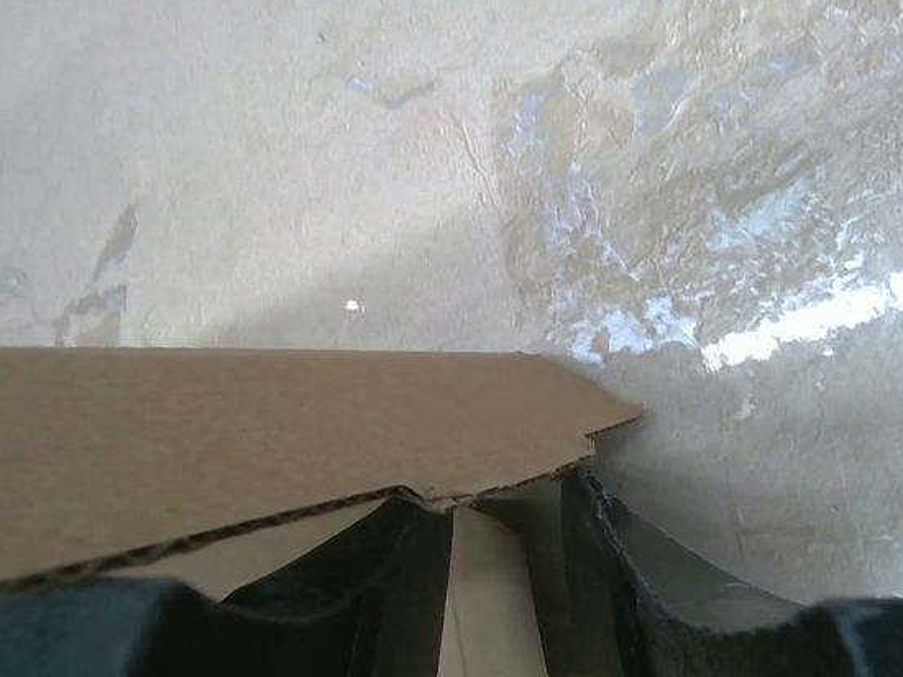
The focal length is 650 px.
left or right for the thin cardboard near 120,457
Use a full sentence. Horizontally, the thin cardboard near 120,457 is offset from the gripper to the left.
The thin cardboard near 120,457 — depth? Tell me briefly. The scene depth at the thin cardboard near 120,457 is 7.6cm.
